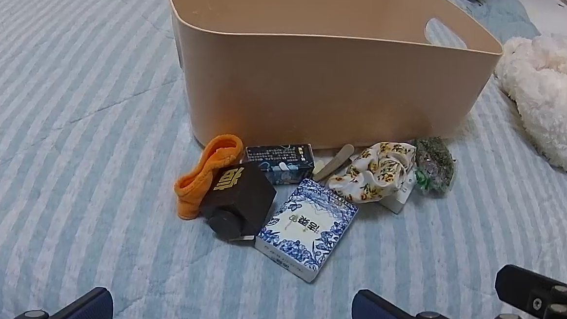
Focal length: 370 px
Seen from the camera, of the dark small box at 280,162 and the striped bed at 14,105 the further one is the striped bed.
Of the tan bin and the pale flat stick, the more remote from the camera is the pale flat stick.
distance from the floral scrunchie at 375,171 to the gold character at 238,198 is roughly 0.107 m
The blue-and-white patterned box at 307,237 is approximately 0.046 m in width.
